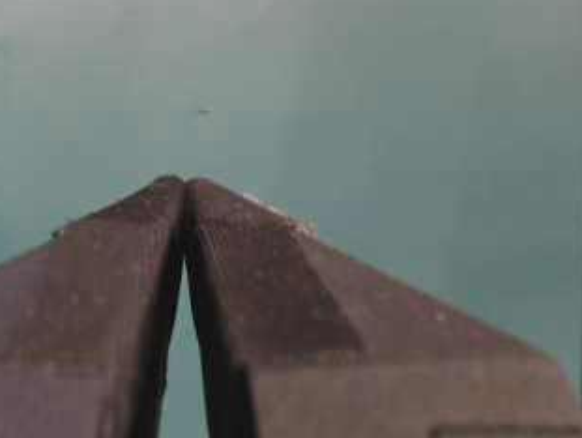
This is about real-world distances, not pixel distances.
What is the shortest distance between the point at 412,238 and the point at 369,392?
233mm

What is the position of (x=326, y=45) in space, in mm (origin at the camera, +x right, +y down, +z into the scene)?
(10, -49, 337)

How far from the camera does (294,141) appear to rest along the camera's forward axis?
0.320 metres

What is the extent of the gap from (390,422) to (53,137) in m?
0.244

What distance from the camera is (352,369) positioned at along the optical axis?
82 mm

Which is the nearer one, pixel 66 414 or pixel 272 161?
pixel 66 414

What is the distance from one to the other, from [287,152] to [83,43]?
0.064 metres

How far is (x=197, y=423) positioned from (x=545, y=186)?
0.116 m

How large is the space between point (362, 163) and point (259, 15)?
0.054 meters

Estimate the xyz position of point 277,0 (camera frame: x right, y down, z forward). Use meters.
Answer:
(-0.004, -0.063, 0.342)

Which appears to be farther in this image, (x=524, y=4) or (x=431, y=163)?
(x=524, y=4)

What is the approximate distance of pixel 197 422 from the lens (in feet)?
0.909

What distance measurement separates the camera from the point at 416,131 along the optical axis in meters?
0.327

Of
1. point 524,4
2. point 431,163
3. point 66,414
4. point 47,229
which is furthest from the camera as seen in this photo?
point 524,4

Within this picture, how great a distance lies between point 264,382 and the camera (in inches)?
3.15

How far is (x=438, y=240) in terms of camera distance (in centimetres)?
31.2

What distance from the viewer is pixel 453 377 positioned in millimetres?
82

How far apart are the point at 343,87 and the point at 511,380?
25.3 cm

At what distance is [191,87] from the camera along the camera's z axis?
1.059 ft

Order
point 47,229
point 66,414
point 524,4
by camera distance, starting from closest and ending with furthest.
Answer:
point 66,414, point 47,229, point 524,4

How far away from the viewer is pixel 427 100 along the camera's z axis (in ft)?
1.092

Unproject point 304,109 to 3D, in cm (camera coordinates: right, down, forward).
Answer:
(0.4, -3.0, 32.5)

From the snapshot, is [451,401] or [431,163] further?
[431,163]
